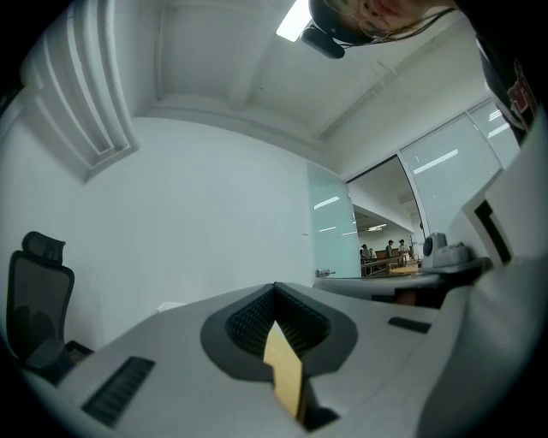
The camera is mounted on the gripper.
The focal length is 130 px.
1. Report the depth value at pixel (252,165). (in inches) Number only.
50.3
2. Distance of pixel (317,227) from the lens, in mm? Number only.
1447
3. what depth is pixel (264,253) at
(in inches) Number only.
43.8
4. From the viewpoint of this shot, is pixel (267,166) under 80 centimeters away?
no
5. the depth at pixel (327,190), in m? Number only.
1.669
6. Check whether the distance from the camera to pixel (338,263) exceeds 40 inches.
yes
